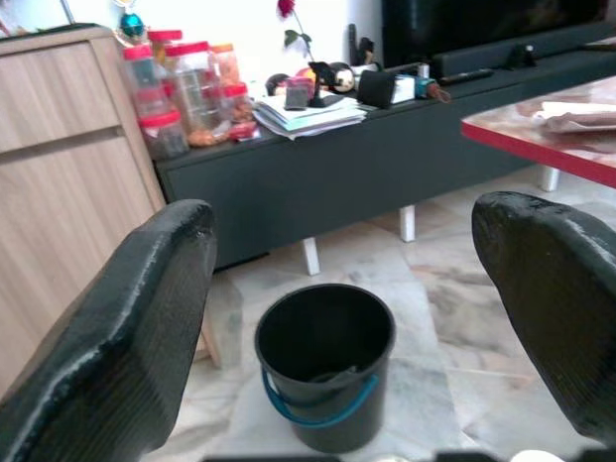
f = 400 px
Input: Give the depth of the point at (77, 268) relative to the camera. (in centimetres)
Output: 86.2
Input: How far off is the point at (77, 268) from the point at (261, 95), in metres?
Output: 0.757
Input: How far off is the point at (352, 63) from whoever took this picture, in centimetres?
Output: 144.7
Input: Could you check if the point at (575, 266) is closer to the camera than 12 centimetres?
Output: yes
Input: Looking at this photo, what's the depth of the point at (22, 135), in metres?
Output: 0.716
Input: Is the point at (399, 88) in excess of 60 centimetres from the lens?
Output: yes
